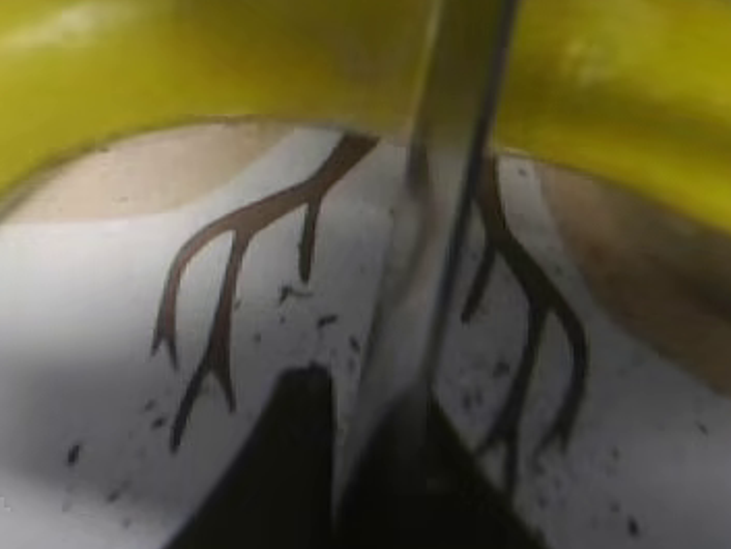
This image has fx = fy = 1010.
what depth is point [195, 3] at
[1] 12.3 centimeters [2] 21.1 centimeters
1
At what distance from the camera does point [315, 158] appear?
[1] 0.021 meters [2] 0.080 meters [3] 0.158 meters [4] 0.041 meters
3
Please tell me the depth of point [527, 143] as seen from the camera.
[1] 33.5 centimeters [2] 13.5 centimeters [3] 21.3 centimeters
2
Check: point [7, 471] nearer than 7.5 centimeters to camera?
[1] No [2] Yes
1
